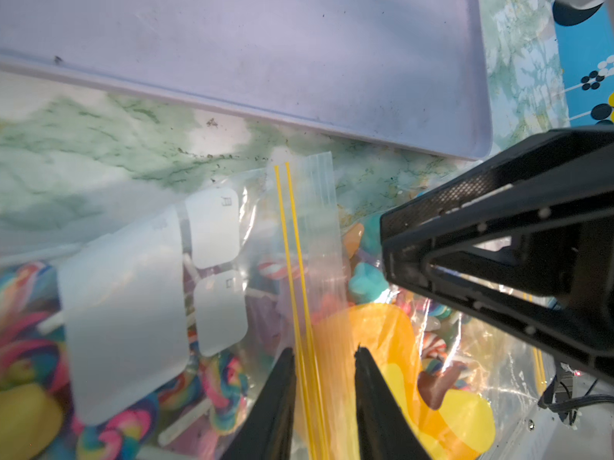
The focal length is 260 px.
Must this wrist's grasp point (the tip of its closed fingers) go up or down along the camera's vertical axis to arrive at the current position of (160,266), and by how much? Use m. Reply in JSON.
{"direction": "up", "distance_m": 0.034}

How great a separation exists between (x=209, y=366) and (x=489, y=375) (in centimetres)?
17.9

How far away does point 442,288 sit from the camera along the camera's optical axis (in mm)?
93

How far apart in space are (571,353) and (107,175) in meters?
0.174

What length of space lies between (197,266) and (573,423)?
537 mm

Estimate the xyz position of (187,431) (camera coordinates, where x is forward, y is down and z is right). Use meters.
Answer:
(0.101, 0.069, -0.043)

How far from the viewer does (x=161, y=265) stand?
89mm

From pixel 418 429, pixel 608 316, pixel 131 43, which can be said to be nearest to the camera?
pixel 608 316

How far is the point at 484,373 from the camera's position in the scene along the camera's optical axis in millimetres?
168

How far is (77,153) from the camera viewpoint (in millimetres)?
102

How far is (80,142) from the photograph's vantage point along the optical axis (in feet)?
0.335

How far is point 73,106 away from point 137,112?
0.020 metres

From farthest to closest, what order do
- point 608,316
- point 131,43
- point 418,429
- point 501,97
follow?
point 501,97, point 418,429, point 131,43, point 608,316

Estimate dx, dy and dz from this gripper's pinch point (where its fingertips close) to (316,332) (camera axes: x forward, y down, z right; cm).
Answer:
(1.8, -0.3, -0.1)

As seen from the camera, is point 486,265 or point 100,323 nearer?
point 100,323

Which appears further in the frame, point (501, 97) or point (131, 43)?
point (501, 97)

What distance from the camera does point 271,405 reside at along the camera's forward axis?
7.5 centimetres

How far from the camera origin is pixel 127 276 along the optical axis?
0.083 m

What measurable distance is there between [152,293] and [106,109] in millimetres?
74

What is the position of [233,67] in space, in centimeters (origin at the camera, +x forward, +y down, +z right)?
(13.0, -7.8, -3.7)

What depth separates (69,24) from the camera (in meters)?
0.099

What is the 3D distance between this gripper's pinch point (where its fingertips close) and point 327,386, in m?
0.024

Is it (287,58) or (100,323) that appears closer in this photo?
(100,323)

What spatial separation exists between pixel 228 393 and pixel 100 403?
4.2cm

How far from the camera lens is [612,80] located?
1.437 feet

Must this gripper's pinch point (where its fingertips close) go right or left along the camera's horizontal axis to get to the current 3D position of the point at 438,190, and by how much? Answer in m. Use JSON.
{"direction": "right", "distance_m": 0.052}

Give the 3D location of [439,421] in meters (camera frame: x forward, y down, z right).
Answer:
(0.139, 0.096, 0.071)
